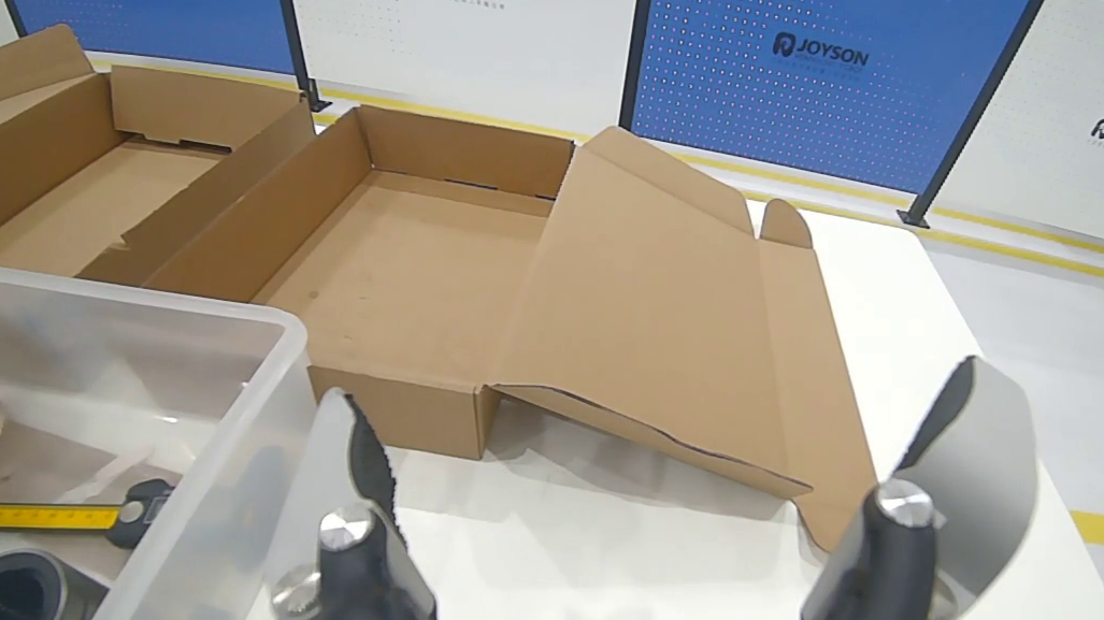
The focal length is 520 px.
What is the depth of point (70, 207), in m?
0.413
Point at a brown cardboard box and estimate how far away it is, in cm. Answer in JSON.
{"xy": [634, 306], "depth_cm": 35.7}
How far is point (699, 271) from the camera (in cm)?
43.2
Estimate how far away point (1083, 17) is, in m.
1.817
